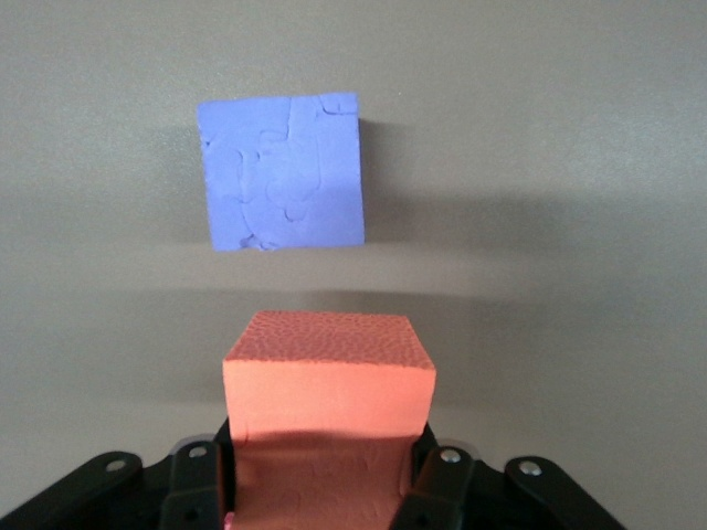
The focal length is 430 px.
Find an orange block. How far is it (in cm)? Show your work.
Location: (329, 391)
Endpoints: (230, 420), (425, 420)
Apparent span = 425 - 230 = 195 px
Real span: about 5.6 cm
Distance from the camera = focal length * real span / apparent span = 430 * 5.6 / 195 = 12.3 cm
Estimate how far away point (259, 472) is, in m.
0.12
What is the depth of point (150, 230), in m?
0.23
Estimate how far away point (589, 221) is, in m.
0.23
